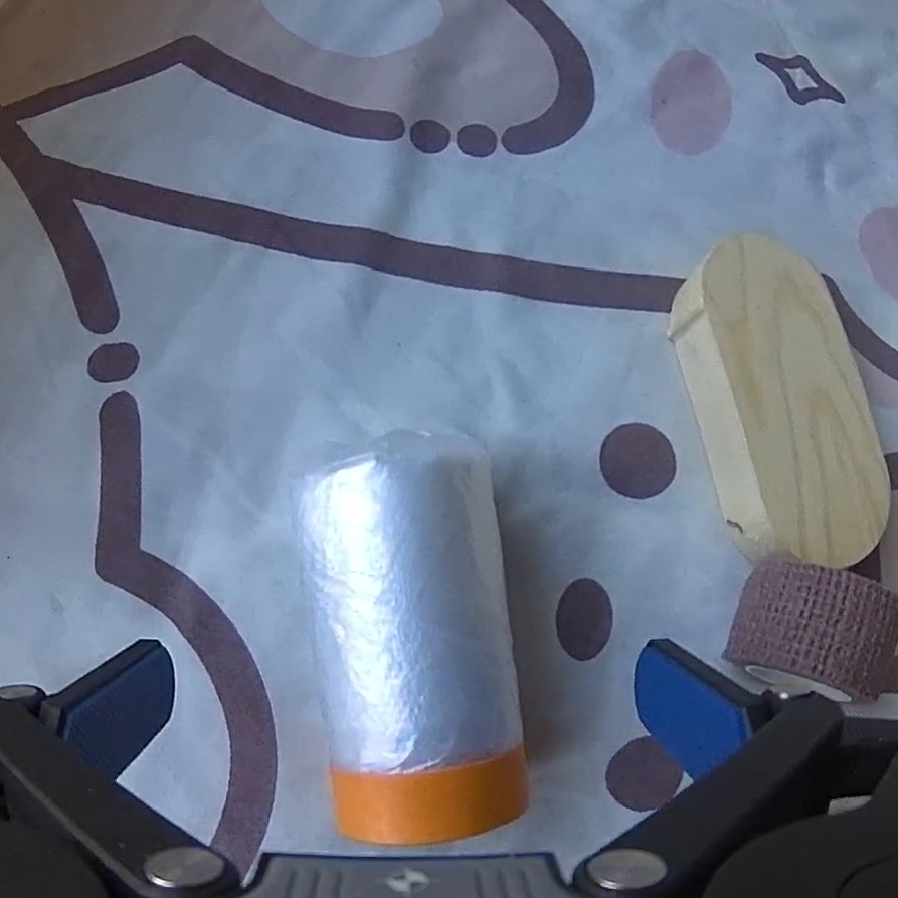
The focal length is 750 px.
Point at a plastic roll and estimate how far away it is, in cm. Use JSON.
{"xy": [398, 523], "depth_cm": 15.1}
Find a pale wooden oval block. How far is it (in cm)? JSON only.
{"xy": [761, 346], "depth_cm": 17.6}
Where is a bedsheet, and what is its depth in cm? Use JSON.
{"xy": [376, 115], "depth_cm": 21.0}
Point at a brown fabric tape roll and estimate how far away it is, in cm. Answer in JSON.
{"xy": [818, 627], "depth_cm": 14.8}
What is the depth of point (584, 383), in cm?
19.6
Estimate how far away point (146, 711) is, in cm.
12.8
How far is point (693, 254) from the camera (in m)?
0.205
